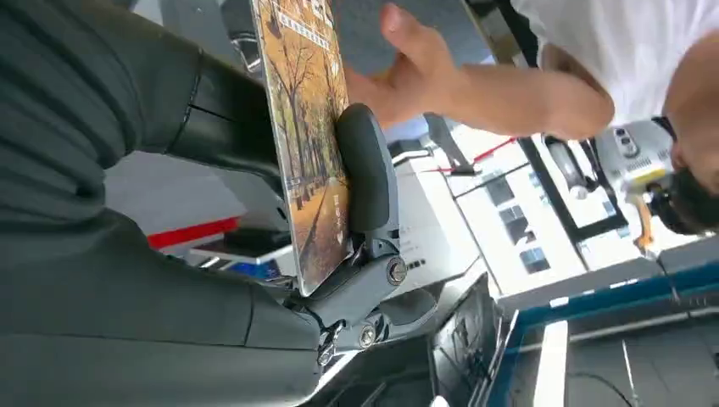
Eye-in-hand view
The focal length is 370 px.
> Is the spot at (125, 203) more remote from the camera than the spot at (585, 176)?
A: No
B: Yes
B
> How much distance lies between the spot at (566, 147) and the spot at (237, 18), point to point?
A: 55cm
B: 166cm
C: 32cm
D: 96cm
B
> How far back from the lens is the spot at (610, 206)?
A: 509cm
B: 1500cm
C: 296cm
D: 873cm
A
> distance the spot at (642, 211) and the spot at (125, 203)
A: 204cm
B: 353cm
B
